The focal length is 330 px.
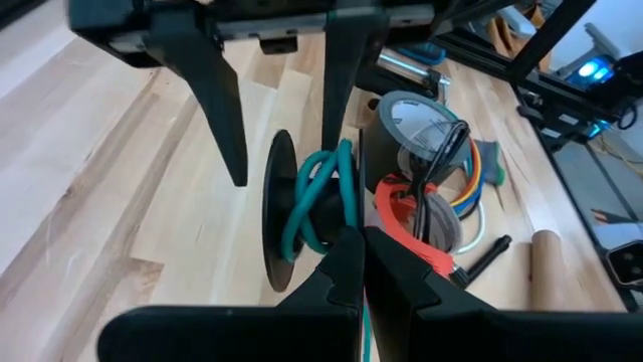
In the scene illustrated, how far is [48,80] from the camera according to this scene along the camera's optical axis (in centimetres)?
30.1

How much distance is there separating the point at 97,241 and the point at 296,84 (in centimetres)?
28.8

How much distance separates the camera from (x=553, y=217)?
1.434 feet

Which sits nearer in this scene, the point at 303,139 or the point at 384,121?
the point at 384,121

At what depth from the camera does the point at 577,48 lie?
1.472 meters

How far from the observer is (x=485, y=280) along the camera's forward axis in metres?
0.331

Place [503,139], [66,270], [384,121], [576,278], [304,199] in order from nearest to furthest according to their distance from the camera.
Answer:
[304,199], [66,270], [384,121], [576,278], [503,139]

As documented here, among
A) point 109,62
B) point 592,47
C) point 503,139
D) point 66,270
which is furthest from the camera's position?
point 592,47

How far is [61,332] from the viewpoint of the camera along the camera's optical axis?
0.196 m

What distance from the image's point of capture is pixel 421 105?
1.175ft

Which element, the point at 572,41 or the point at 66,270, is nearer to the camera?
the point at 66,270

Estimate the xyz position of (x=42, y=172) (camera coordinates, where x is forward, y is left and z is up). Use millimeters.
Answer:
(249, 218, 9)

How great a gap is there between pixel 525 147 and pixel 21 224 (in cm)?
62.7

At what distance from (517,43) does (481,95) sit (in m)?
0.825

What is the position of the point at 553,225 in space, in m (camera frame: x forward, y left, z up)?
(0.426, -0.302, -0.055)

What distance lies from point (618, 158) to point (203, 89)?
3205mm

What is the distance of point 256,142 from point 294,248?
0.231 m

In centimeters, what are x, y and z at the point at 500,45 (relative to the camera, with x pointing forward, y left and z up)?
(123.4, -67.5, 53.1)

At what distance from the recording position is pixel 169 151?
11.78 inches

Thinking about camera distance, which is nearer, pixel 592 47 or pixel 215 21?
pixel 215 21

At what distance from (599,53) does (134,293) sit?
1888mm

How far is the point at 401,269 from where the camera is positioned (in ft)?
0.234

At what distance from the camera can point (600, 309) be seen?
36.0 cm
